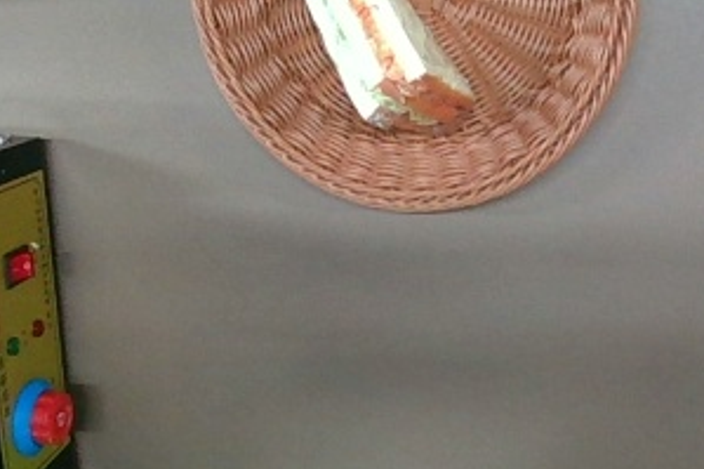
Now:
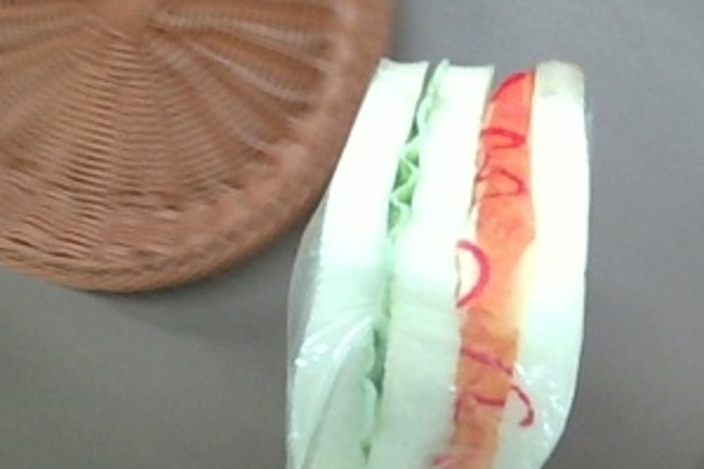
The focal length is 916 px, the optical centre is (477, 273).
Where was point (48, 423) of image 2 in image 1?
[465, 314]
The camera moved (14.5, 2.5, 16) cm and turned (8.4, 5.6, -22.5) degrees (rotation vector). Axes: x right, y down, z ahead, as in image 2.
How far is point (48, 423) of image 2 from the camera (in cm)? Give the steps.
In image 1: (465, 314)
Lens distortion: small
Without the rotation = (465, 314) rotated by (-8.4, -5.6, 22.5) degrees = (335, 422)
Shift in x = 335 - 48 = 287 px
Pixels from centre = 335 - 477 = -142 px
Depth = (focal length * move right - pixels from centre * move ahead) / shift = (916 * 14.5 - (-142) * 16) / 287 = (13282 - (-2272)) / 287 = 15554 / 287 = 54.2 cm
